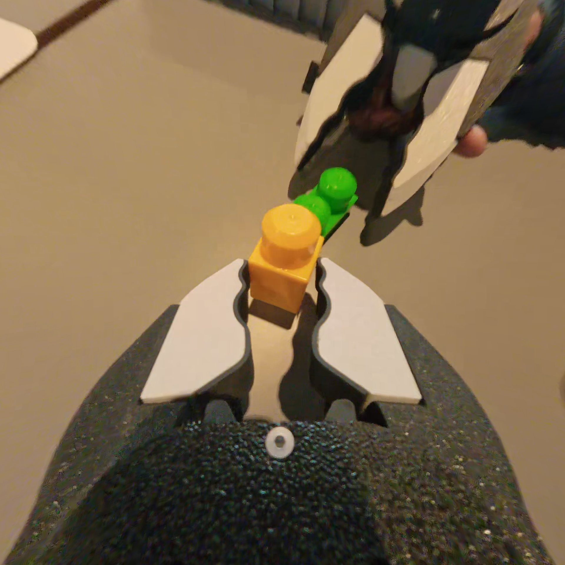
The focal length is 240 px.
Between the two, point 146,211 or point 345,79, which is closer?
point 345,79

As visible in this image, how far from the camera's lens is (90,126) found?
206mm

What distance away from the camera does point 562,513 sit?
0.147m

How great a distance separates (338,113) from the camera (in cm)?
16.0

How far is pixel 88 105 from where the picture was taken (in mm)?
213

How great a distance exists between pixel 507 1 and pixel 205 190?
0.209 metres

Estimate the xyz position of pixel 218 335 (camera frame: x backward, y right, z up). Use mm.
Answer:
(-79, -21, -17)

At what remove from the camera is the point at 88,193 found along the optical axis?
18.6 centimetres

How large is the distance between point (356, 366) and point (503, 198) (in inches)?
10.60

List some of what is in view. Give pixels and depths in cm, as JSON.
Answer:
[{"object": "table", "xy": [122, 183], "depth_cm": 19.2}, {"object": "yellow block", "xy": [282, 259], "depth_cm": 10.9}]

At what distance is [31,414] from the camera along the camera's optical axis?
13.6 centimetres

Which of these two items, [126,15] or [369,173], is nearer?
[369,173]

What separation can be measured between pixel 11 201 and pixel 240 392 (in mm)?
235

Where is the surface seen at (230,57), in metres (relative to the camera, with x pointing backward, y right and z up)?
(-0.254, -0.056, 0.241)

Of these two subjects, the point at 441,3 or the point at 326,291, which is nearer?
the point at 326,291

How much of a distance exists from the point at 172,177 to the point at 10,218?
11.7 centimetres

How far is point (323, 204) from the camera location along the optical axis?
157 millimetres

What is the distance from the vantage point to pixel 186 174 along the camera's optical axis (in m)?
0.201
